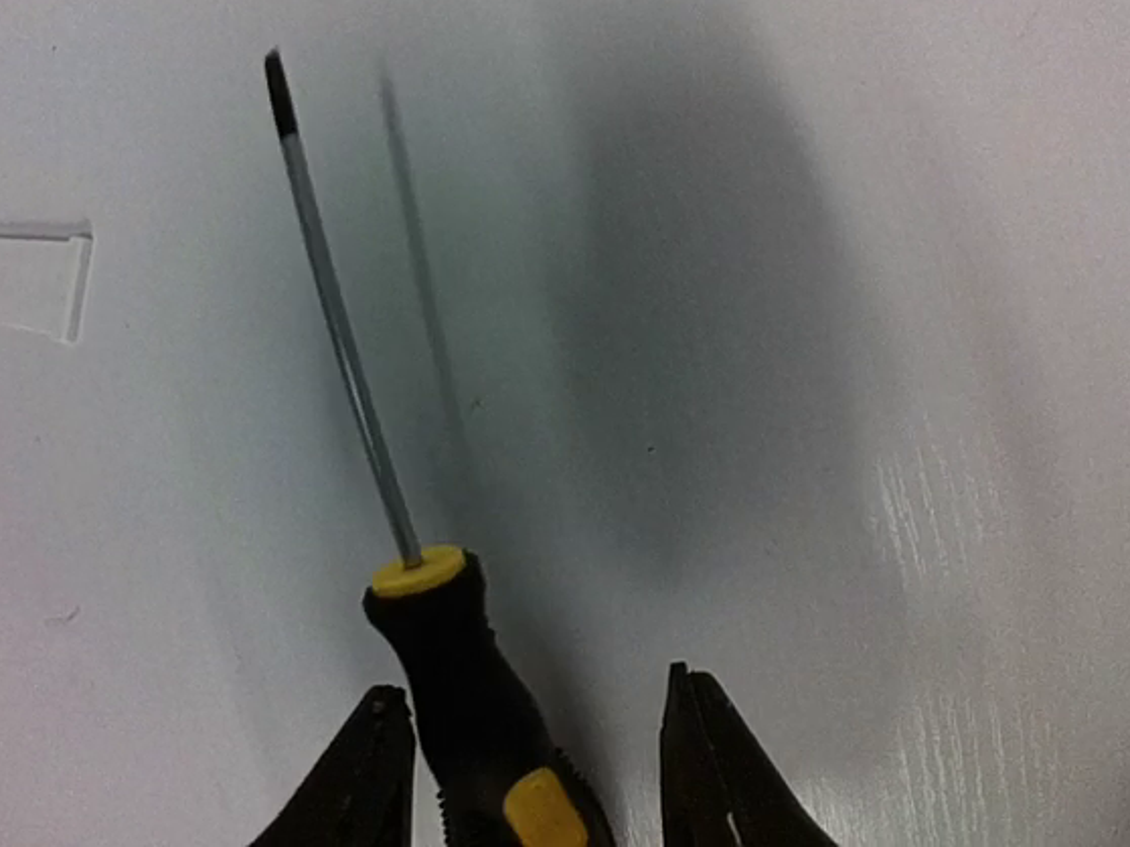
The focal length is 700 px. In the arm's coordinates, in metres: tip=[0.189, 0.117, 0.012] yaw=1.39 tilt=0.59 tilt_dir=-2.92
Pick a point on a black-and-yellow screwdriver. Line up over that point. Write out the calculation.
Black-and-yellow screwdriver: pixel (480, 726)
Where the gripper would land: (563, 668)
Offset right in the image ≈ -0.012 m
Offset up in the image ≈ -0.008 m
Image right, in the arm's axes = (cos(yaw), sin(yaw)) = (cos(1.39), sin(1.39)) = (0.180, 0.984)
Image up, in the arm's axes = (-sin(yaw), cos(yaw)) = (-0.984, 0.180)
Move = offset right * image right + offset up * image up = -0.012 * (0.180, 0.984) + (-0.008) * (-0.984, 0.180) = (0.006, -0.013) m
Goal = tip + move = (0.189, 0.117) + (0.006, -0.013) = (0.195, 0.104) m
Length of the move = sqrt(0.006^2 + (-0.013)^2) = 0.014 m
Lined up to begin with (within 0.02 m)? 0.014 < 0.02, so yes
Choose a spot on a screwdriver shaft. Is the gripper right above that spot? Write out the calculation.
Screwdriver shaft: pixel (339, 341)
Where the gripper would land: (563, 668)
Offset right in the image ≈ -0.042 m
Offset up in the image ≈ 0.058 m
Image right, in the arm's axes = (cos(yaw), sin(yaw)) = (cos(1.39), sin(1.39)) = (0.180, 0.984)
Image up, in the arm's axes = (-sin(yaw), cos(yaw)) = (-0.984, 0.180)
Move = offset right * image right + offset up * image up = -0.042 * (0.180, 0.984) + 0.058 * (-0.984, 0.180) = (-0.065, -0.031) m
Goal = tip + move = (0.189, 0.117) + (-0.065, -0.031) = (0.124, 0.086) m
Length of the move = sqrt((-0.065)^2 + (-0.031)^2) = 0.072 m
Lined up (within 0.02 m)? 0.072 >= 0.02, so no
